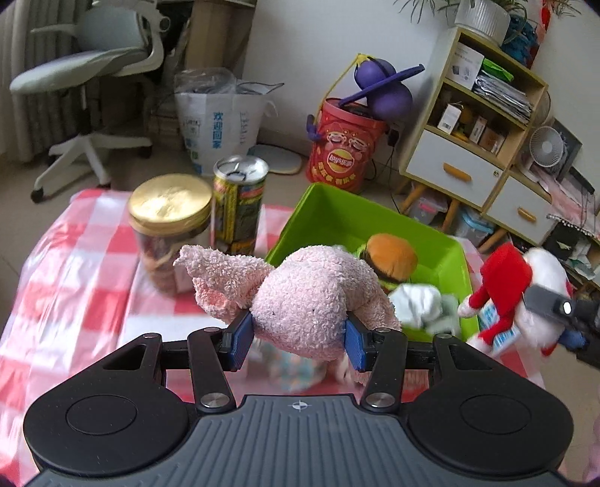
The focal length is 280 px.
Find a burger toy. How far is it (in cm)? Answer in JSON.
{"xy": [392, 257], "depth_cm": 30.6}
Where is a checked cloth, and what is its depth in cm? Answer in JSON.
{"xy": [75, 277], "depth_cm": 26.3}
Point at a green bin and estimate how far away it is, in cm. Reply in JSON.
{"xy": [338, 217], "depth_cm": 42.0}
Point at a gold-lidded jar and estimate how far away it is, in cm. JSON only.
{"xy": [169, 225], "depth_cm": 22.2}
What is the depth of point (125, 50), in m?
0.607
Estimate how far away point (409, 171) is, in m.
0.948
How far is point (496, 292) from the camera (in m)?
0.167
